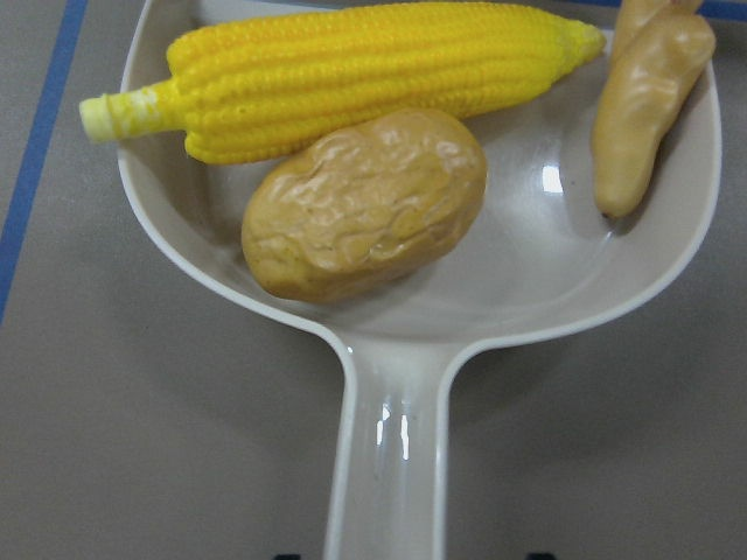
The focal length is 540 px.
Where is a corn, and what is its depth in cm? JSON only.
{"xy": [258, 86], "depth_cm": 17.9}
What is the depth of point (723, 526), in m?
0.208
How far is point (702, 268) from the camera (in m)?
0.231
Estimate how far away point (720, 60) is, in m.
0.254
